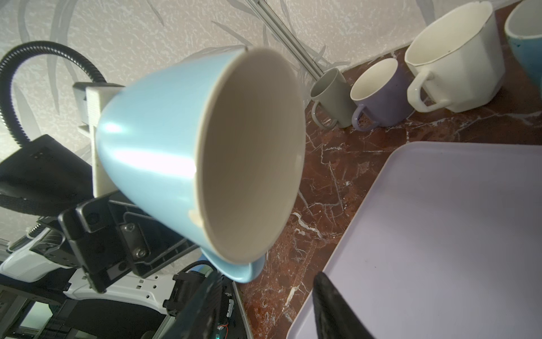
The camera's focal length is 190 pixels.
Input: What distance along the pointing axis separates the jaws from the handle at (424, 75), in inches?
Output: 8.2
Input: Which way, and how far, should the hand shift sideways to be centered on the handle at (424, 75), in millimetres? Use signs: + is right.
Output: +212
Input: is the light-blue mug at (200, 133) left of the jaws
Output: Yes.
